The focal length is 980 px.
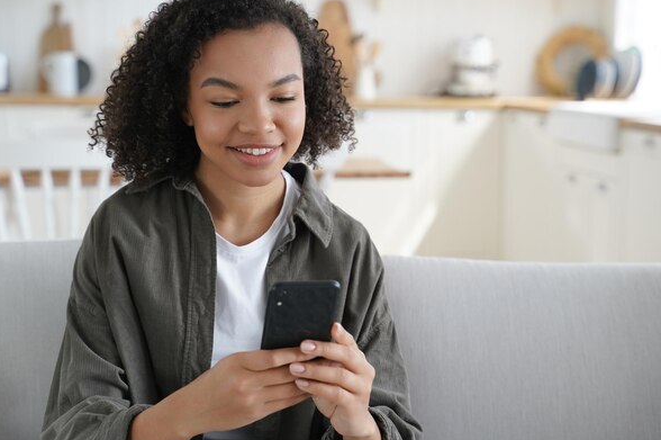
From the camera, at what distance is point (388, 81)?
18.0ft

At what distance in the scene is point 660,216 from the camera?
10.6 feet

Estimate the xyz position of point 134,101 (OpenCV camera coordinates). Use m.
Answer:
(-0.26, -0.16, 1.31)

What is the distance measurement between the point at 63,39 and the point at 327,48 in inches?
166

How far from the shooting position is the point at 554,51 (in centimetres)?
547

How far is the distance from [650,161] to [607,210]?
48 cm

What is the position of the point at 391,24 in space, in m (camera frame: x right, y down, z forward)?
(0.34, -1.09, 5.45)

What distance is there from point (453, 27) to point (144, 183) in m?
4.41

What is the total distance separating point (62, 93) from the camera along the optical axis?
4.98m

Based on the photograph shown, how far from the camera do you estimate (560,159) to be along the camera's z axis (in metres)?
4.32

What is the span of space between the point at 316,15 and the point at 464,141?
3.61 ft

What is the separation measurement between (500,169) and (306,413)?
3.97 m

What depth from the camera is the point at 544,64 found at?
17.9 ft

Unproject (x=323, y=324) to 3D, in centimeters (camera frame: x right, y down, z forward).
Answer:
(-1, 11, 101)

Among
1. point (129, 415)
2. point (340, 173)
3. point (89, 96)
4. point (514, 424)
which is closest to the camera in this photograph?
point (129, 415)

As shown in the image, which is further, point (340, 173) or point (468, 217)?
point (468, 217)

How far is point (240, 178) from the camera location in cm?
121

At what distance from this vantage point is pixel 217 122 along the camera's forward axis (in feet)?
3.87

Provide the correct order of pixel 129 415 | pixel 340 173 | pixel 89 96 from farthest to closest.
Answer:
1. pixel 89 96
2. pixel 340 173
3. pixel 129 415

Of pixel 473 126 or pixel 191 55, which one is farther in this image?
pixel 473 126

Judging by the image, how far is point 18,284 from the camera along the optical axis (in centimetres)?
147

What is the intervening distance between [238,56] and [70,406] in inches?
18.8

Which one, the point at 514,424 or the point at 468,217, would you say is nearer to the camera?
the point at 514,424
